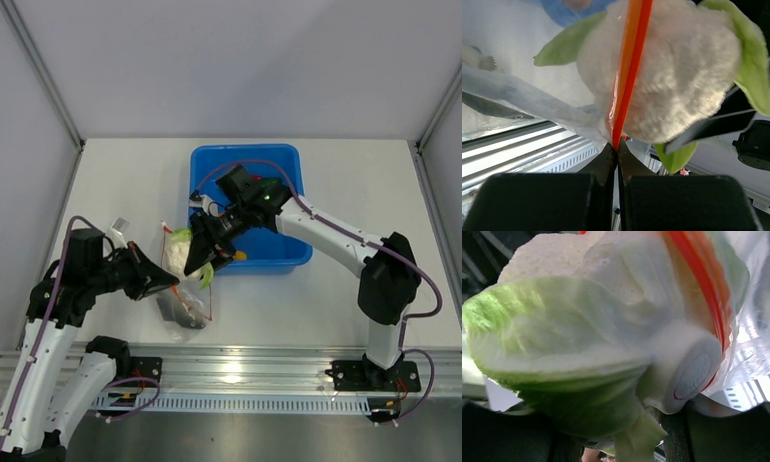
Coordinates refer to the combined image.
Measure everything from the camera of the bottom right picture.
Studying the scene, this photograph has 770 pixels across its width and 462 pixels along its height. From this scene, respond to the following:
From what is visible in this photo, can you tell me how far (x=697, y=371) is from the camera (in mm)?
83

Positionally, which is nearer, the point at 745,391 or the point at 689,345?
the point at 689,345

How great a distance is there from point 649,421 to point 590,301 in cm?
5.0

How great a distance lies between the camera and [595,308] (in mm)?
70

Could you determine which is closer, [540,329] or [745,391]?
[540,329]

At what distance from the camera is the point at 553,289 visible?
0.223ft

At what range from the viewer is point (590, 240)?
8.1cm

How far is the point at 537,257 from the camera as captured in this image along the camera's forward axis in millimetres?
81

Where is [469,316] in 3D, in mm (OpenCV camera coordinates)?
(-51, -11, 78)

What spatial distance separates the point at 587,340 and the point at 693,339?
0.037 meters

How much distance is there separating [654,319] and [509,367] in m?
0.048

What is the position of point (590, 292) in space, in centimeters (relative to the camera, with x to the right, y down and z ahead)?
(-0.8, -1.7, 7.0)

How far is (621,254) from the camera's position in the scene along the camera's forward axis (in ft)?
0.246

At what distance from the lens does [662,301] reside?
7.5cm

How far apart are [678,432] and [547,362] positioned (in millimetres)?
49

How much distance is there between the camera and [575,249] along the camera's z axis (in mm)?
80
